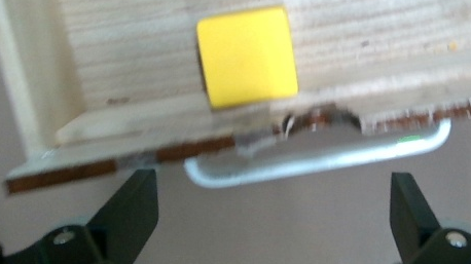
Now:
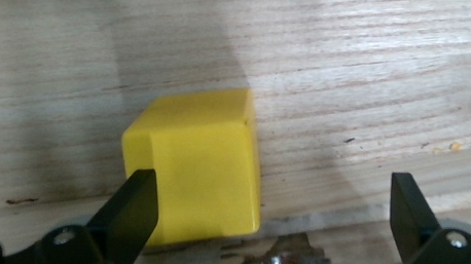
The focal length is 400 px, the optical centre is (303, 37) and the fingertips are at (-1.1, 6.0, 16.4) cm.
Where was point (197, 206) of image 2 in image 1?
[252, 74]
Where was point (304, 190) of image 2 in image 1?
[331, 78]
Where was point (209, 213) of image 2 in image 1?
[260, 78]
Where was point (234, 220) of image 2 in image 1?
[279, 83]
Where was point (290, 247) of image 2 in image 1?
[322, 106]
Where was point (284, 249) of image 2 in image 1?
[317, 107]
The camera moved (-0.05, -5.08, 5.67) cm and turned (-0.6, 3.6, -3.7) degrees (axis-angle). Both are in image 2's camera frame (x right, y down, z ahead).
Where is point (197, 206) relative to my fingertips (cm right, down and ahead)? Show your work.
Match in image 1: (252, 74)
Lens distortion: small
Without the rotation = (252, 74) rotated by (0.6, -3.6, 3.7) degrees = (224, 66)
Parallax in y = 66 - 206 = -140 px
Pixels from centre = 66 - 37 = 29 px
Depth = (focal length * move down - pixels from centre * move ahead) / parallax = (400 * (-5.08) - 29 * 5.67) / (-140) = (-2032 - 164.43) / (-140) = -2196.43 / (-140) = 15.7 cm
Right of the camera = (x - centre x) * depth / focal length = (197 - 303) * 15.7 / 400 = -4.2 cm
Down from the camera = (y - centre y) * depth / focal length = (206 - 37) * 15.7 / 400 = 6.6 cm
Offset = (right, down, depth) - fingertips = (-4.2, 6.6, 15.7) - (-1.1, 6.0, 16.4) = (-3.1, 0.6, -0.7) cm
Between the fingers? maybe
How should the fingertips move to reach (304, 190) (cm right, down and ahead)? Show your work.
Match in image 1: (331, 78)
Lens distortion: small
Without the rotation = (331, 78) rotated by (0.6, -3.6, 3.7) degrees = (303, 75)
Parallax in y = 75 - 190 = -115 px
Pixels from centre = 75 - 37 = 38 px
Depth = (focal length * move down - pixels from centre * move ahead) / parallax = (400 * (-5.08) - 38 * 5.67) / (-115) = (-2032 - 215.46) / (-115) = -2247.46 / (-115) = 19.5 cm
Right of the camera = (x - centre x) * depth / focal length = (304 - 303) * 19.5 / 400 = 0.0 cm
Down from the camera = (y - centre y) * depth / focal length = (190 - 37) * 19.5 / 400 = 7.5 cm
Offset = (right, down, depth) - fingertips = (0.0, 7.5, 19.5) - (-1.1, 6.0, 16.4) = (1.1, 1.5, 3.1) cm
Between the fingers? no
